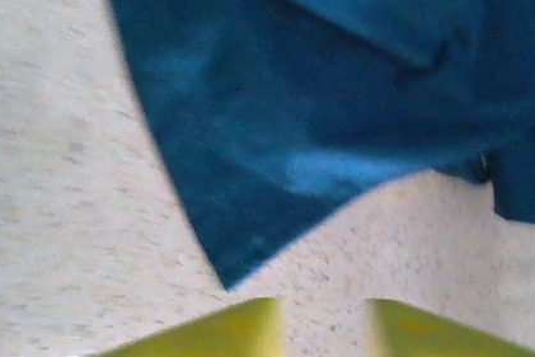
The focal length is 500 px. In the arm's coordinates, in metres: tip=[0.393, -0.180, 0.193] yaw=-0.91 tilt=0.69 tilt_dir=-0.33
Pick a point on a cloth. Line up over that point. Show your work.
Cloth: pixel (320, 52)
Spot straight below the gripper: (119, 176)
Offset right in the picture ~ 0.112 m
Offset up in the picture ~ 0.062 m
Picture right, in the arm's axes = (cos(yaw), sin(yaw)) = (cos(-0.91), sin(-0.91)) = (0.614, -0.790)
Picture up, in the arm's axes = (-sin(yaw), cos(yaw)) = (0.790, 0.614)
Move = offset right * picture right + offset up * picture up = 0.112 * (0.614, -0.790) + 0.062 * (0.790, 0.614) = (0.118, -0.050) m
Goal = tip + move = (0.393, -0.180) + (0.118, -0.050) = (0.511, -0.230) m
Length of the move = sqrt(0.118**2 + (-0.050)**2) = 0.128 m
Lined up before moving (within 0.02 m)? 0.128 >= 0.02, so no
